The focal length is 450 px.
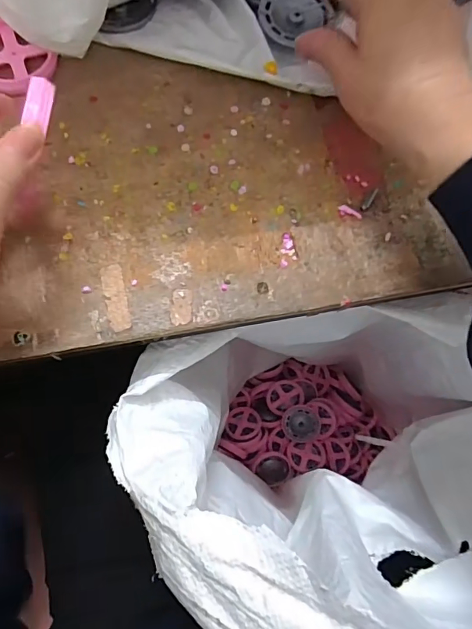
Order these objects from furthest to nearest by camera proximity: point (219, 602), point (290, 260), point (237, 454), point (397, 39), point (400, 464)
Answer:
point (237, 454) → point (400, 464) → point (290, 260) → point (397, 39) → point (219, 602)

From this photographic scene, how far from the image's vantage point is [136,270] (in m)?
0.310

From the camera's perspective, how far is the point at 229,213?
1.094ft

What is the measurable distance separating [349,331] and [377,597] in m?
0.250

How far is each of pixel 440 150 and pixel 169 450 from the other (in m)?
0.244

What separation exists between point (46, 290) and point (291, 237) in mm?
175

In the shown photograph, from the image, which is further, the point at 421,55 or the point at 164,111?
the point at 164,111

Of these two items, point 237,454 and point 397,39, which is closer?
point 397,39

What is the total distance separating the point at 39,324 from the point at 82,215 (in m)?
0.086

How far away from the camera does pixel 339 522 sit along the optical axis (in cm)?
33.8

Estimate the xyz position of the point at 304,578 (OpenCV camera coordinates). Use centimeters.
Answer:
(3.3, 13.2, 22.2)

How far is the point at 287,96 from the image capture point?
37.3 centimetres

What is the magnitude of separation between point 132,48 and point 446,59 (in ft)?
0.732

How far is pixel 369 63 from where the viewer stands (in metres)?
0.285

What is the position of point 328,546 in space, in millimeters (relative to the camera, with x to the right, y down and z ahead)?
(64, 164, 317)

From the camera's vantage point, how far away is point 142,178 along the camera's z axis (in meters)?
0.335

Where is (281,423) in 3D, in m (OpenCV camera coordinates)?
(0.076, 0.194, 0.794)

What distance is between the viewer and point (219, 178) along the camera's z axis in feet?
1.121

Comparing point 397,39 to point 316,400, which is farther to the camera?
point 316,400

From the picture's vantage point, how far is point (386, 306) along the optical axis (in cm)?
37.1

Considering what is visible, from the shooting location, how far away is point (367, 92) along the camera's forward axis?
11.37 inches

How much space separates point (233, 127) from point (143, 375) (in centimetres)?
19.9

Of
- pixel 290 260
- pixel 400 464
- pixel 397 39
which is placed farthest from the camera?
pixel 400 464
